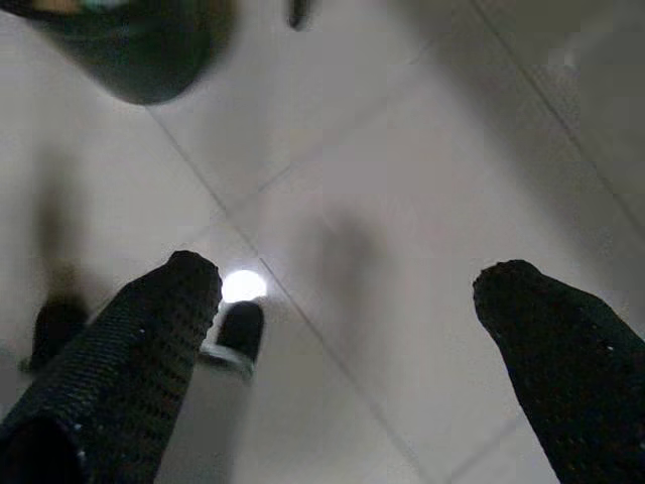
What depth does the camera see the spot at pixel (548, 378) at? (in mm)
77 millimeters
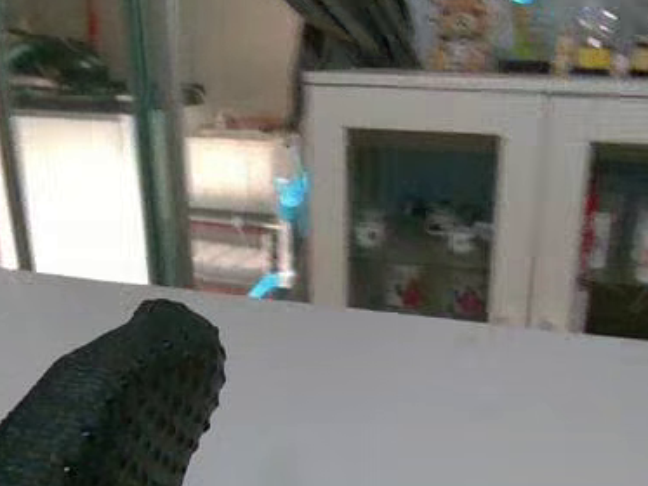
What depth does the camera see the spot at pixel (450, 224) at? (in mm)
1011 millimeters
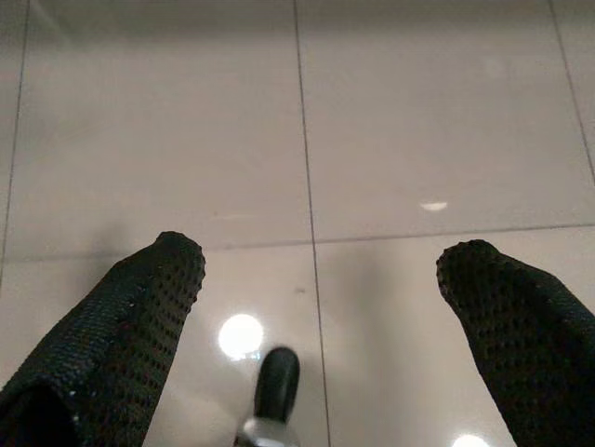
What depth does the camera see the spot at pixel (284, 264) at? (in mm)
632 millimeters
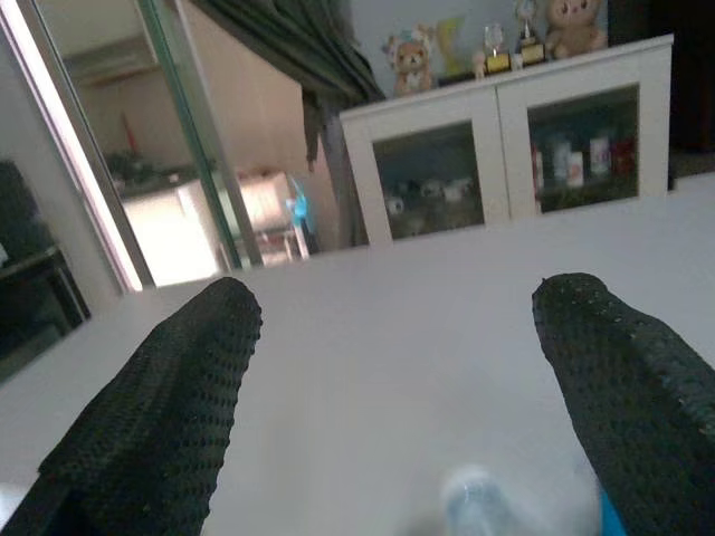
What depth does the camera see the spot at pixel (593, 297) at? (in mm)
83 millimeters
